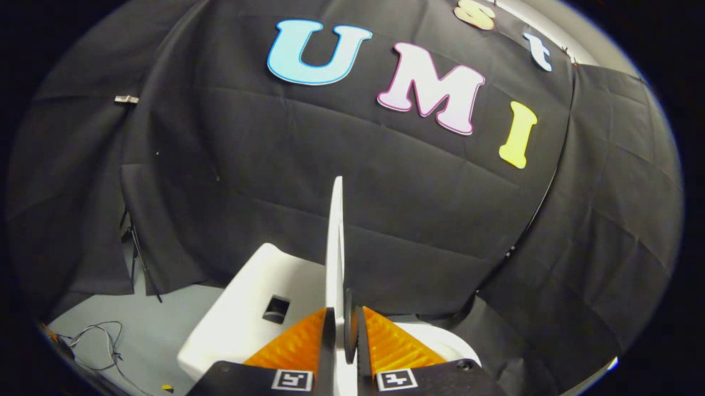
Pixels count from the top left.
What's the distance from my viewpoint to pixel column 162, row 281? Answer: Looks like 1.009 meters.
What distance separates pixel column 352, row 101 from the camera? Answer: I'd say 0.734 meters.
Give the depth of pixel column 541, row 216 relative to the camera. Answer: It's roughly 0.948 meters from the lens.
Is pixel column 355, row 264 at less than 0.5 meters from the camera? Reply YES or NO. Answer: NO.
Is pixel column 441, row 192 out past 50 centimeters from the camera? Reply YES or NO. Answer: YES.
